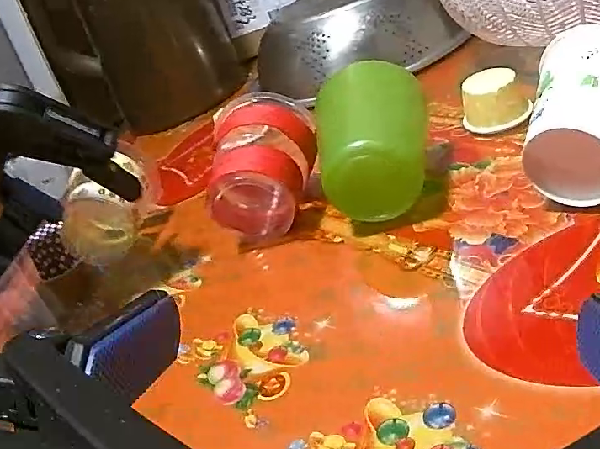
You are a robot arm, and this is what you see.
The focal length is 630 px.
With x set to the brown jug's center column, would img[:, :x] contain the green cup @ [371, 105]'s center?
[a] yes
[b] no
b
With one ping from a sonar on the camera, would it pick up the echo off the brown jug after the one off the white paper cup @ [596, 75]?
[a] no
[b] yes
b
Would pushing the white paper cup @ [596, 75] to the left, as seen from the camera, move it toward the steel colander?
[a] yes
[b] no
a
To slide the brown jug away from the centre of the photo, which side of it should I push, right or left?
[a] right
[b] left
a
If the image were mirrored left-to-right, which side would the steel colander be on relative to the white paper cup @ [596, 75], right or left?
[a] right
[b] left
a
